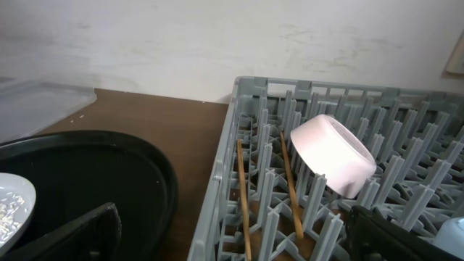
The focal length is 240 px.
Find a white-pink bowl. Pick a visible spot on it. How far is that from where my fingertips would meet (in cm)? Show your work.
Where the fingertips would meet: at (229, 216), depth: about 9.5 cm
White-pink bowl: at (334, 153), depth: about 27.7 cm
Ahead = object depth - fingertip depth = 27.7 - 9.5 = 18.2 cm
Right of the fingertips: about 12.4 cm
Down from the fingertips: about -0.7 cm
Straight-line distance = sqrt(ahead^2 + right^2 + down^2) = sqrt(18.2^2 + 12.4^2 + (-0.7)^2) = 22.0 cm
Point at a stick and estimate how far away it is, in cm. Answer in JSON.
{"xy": [299, 228], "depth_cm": 27.7}
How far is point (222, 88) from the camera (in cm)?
63.6
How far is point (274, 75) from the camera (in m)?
0.59
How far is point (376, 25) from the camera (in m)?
0.49
